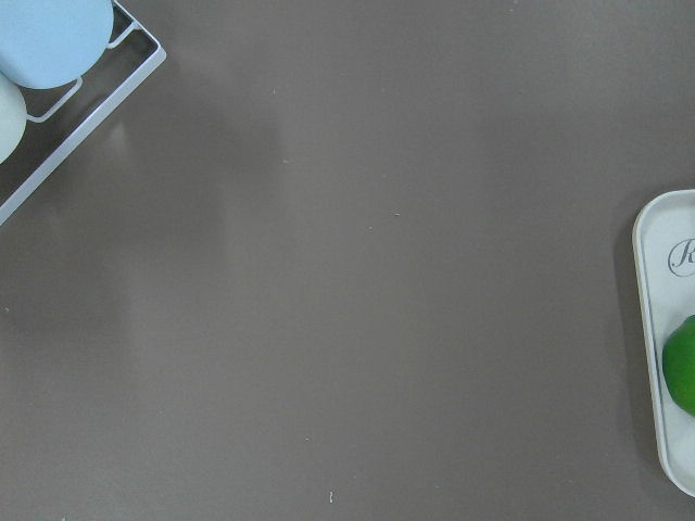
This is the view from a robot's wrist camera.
Query: What is the distance between the camera and the spot at pixel <58, 308>, in inches? Return JSON.
Result: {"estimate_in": 14.0}
Query: What is the distance between the camera and the spot at pixel <428, 393>, in inches? Return JSON.
Result: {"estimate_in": 14.3}
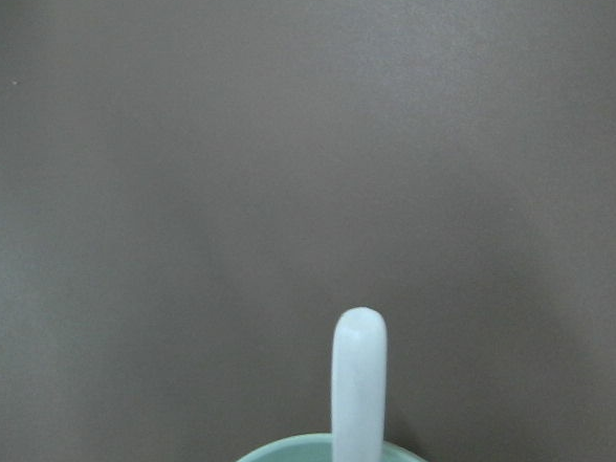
Query: What is the distance between the camera and the spot at pixel <172, 159>, in inches? Return JSON.
Result: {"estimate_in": 11.3}
Query: What is the distance between the camera and the spot at pixel <467, 6>, in inches? Return JSON.
Result: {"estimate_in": 9.6}
